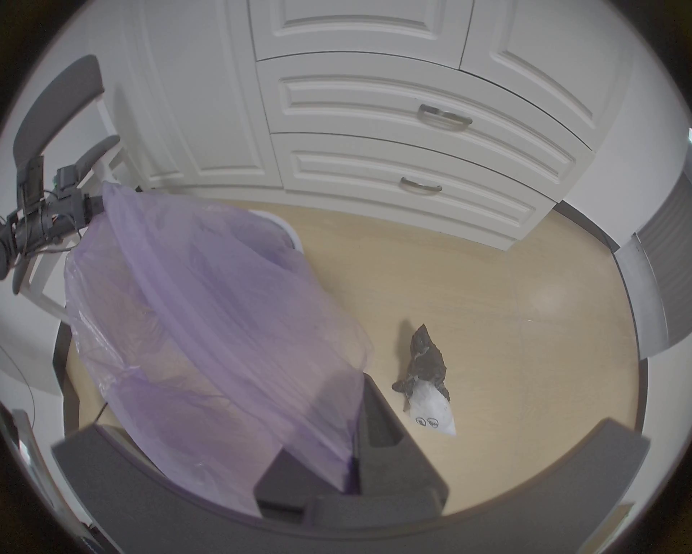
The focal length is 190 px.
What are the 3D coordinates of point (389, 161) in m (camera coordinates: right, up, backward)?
(0.107, 0.282, -0.404)

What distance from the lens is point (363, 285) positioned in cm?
48.2

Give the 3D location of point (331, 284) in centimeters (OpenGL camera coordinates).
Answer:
(-3.8, -1.7, -48.1)

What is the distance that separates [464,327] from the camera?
430mm

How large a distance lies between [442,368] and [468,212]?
17.12 inches

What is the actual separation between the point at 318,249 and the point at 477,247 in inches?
21.02

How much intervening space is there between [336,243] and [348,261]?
2.83 inches

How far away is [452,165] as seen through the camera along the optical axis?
1.195 feet

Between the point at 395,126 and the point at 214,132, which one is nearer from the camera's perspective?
the point at 395,126

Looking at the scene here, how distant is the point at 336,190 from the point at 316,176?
0.071 meters

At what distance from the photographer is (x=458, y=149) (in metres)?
0.326

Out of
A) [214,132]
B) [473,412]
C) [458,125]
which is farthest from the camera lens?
[214,132]

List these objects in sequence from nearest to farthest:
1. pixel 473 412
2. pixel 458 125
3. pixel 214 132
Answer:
pixel 458 125 < pixel 473 412 < pixel 214 132

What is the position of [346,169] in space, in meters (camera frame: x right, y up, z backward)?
(0.001, 0.284, -0.449)

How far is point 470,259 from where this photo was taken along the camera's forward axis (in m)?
0.531

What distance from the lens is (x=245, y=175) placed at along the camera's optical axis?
0.515 m

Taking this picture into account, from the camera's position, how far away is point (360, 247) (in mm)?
539

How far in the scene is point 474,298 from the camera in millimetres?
469

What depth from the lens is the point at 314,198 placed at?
56.7cm

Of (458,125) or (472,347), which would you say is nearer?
(458,125)

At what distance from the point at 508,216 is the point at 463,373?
1.495ft

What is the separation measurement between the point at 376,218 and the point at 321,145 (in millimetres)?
284
